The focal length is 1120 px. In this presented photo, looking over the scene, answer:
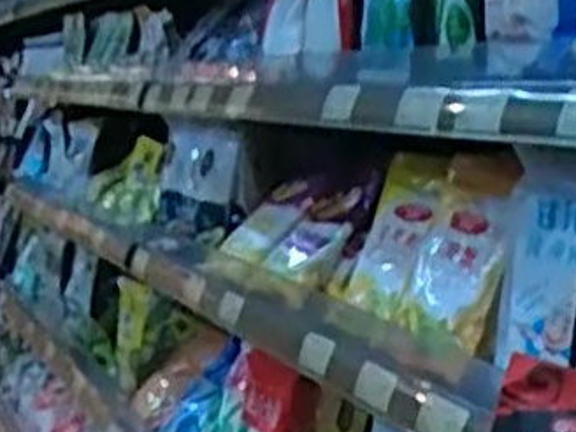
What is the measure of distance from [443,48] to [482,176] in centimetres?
13.6

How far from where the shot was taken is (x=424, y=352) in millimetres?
1012

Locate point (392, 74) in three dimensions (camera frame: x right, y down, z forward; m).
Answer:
(0.103, -0.139, 1.109)

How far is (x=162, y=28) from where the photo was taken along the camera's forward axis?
1.999 m

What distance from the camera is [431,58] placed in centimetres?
103.2

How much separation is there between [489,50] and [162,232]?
106.4 cm

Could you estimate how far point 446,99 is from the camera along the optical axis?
0.953m

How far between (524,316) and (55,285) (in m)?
2.015

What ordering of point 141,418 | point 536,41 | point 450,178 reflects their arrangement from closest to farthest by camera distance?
1. point 536,41
2. point 450,178
3. point 141,418

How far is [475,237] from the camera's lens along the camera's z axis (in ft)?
3.321

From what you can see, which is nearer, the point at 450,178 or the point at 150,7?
the point at 450,178

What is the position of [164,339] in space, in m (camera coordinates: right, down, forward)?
(-0.257, 0.258, 2.357)

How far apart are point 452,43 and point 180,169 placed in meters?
0.945

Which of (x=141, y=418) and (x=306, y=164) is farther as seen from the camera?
(x=141, y=418)

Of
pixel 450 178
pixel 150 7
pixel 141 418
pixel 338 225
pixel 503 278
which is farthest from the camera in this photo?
pixel 150 7

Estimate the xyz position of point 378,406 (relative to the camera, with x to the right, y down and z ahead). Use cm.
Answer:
(8.5, 18.0, 105.2)

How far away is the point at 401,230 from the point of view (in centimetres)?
120.3

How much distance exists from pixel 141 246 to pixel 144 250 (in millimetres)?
19

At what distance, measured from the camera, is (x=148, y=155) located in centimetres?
220.4

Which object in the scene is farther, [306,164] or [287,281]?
[306,164]

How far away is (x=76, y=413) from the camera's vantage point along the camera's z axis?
103.31 inches

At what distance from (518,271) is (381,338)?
0.625ft

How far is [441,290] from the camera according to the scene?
3.334ft
